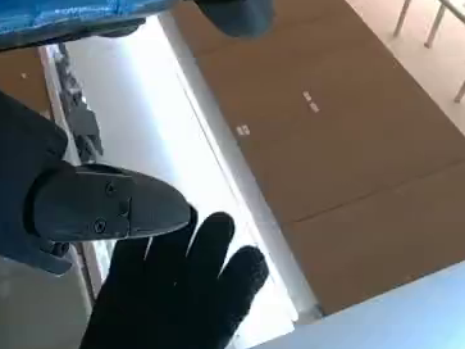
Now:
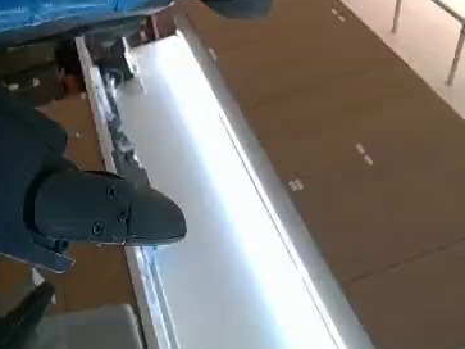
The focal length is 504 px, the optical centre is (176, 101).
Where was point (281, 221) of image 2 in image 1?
[227, 165]
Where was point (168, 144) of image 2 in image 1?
[118, 87]
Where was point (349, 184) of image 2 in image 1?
[294, 130]
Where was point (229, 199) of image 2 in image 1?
[178, 143]
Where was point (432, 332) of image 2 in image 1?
[363, 270]
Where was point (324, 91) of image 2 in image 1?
[276, 38]
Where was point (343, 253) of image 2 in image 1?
[285, 196]
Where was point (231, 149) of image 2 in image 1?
[181, 93]
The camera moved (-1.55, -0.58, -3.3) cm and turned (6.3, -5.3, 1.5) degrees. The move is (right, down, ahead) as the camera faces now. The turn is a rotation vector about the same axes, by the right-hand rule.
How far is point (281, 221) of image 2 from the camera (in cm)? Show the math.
In image 1: (227, 165)
Lens distortion: small
Corrected for the turn = (227, 165) rotated by (-6.3, 5.3, -1.5) degrees = (279, 222)
Shift in x = 279 - 281 = -2 px, too small to triangulate
Estimated depth ≈ 215.6 cm
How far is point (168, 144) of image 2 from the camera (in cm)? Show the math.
In image 1: (118, 87)
Lens distortion: small
Corrected for the turn = (118, 87) rotated by (-6.3, 5.3, -1.5) degrees = (165, 143)
Shift in x = 165 - 168 = -3 px, too small to triangulate
Estimated depth ≈ 286.9 cm
